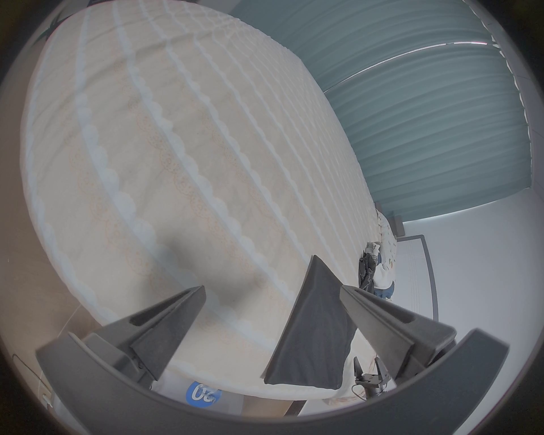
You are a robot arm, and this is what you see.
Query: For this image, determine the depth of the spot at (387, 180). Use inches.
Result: ~51.8 inches
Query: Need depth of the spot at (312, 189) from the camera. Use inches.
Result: ~12.8 inches
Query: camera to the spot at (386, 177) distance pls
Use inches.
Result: ~51.3 inches
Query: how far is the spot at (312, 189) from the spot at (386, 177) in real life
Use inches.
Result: ~60.8 inches
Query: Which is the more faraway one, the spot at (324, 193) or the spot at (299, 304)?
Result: the spot at (324, 193)
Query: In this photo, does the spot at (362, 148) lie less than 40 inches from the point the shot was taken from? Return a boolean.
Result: false
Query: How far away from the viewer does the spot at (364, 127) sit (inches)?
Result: ~44.9 inches
